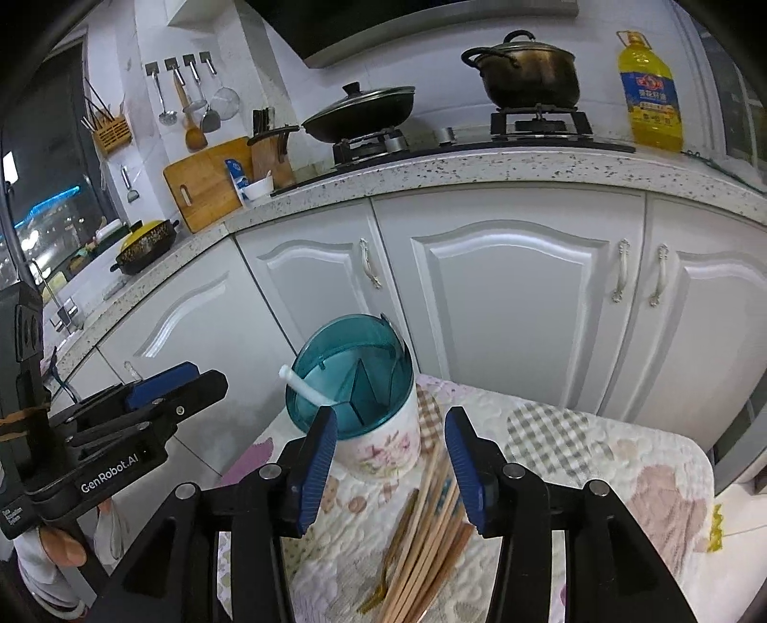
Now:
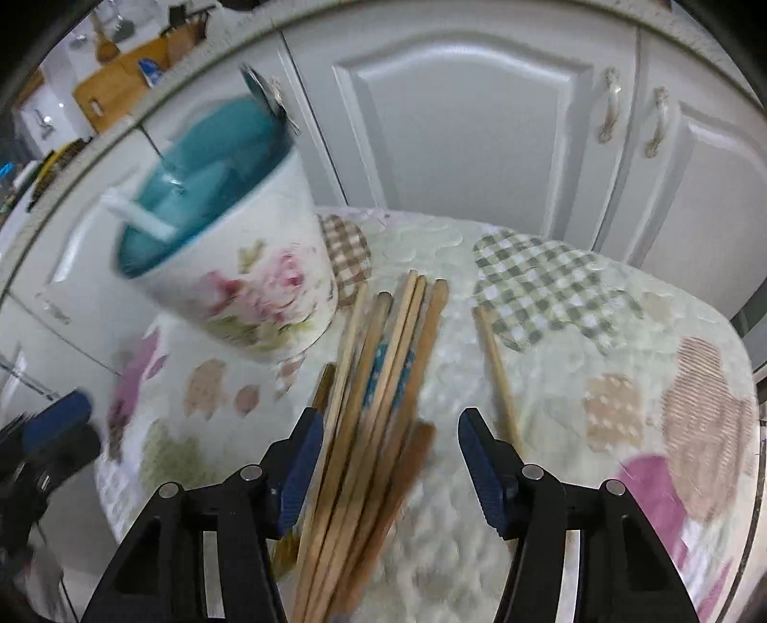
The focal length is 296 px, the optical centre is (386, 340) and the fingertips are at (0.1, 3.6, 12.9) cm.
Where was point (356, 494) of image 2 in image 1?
[427, 560]
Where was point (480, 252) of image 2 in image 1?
[511, 422]
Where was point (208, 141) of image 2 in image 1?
[341, 336]
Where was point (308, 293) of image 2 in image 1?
[409, 451]
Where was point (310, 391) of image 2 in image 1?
[402, 504]
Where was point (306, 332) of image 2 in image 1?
[402, 469]
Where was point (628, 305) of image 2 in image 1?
[603, 452]
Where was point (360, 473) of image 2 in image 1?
[431, 549]
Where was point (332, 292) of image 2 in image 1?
[419, 446]
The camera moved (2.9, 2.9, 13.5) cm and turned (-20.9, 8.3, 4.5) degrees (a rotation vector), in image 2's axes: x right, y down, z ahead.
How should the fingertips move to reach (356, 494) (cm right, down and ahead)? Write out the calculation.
Match in image 1: (427, 560)
Lens distortion: too large to triangulate
Estimated depth ~ 13.5 cm
Right of the camera ~ -1.5 cm
Down from the camera ~ 7.8 cm
From the fingertips = (right, down, depth) - fingertips = (-1.5, 7.8, 13.5) - (0.1, 3.6, 12.9) = (-1.6, 4.2, 0.6) cm
Would closing now pinch that exact spot? no
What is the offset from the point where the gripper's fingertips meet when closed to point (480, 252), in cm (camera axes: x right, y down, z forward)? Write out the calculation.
Match in image 1: (511, 422)
Lens distortion: too large to triangulate
Estimated depth ~ 19.8 cm
Right of the camera ~ 6.7 cm
Down from the camera ~ -6.3 cm
From the fingertips = (right, down, depth) - fingertips = (6.7, -6.3, 19.8) - (0.1, 3.6, 12.9) = (6.6, -9.9, 6.9) cm
Would closing now pinch that exact spot? no
